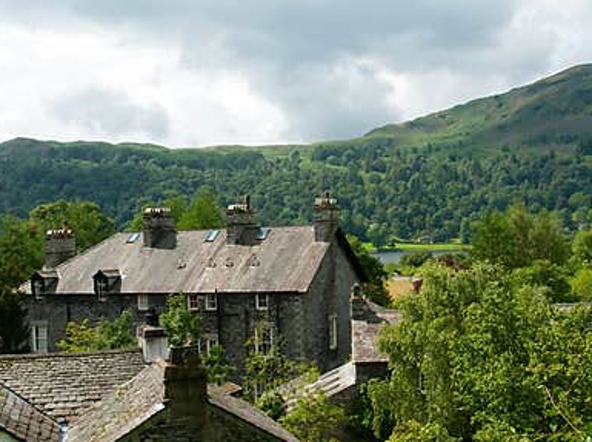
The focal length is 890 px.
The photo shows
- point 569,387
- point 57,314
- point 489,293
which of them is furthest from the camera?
point 57,314

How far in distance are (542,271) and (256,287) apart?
28961 millimetres

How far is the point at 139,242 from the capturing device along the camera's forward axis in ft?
176

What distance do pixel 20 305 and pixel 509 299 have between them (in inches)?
1089

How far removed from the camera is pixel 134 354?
25.8 m

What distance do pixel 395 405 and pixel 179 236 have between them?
1077 inches

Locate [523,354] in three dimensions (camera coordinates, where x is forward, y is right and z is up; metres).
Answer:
(21.28, 5.56, -3.27)

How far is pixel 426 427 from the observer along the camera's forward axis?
19.3m

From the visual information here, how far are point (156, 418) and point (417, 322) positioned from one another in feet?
42.3

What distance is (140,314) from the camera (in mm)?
50280

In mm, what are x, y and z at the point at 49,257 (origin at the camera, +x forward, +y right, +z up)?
(56353, -15381, -2367)

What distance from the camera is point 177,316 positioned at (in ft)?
147

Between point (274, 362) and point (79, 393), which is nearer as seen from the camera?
point (79, 393)

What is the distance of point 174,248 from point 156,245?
4.02ft

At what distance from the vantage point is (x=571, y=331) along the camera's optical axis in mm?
19966

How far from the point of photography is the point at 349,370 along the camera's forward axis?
34.9m

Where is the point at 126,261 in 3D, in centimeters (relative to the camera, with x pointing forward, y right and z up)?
(5237, -986, -238)

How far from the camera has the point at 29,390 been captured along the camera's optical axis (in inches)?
934

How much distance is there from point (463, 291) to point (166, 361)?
13355 millimetres

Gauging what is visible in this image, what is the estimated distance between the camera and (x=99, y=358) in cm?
2565

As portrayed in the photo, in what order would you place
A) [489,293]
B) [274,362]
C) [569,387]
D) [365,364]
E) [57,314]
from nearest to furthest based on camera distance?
[569,387] < [489,293] < [365,364] < [274,362] < [57,314]

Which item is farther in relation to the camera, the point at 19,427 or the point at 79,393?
the point at 79,393

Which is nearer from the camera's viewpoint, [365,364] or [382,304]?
[365,364]
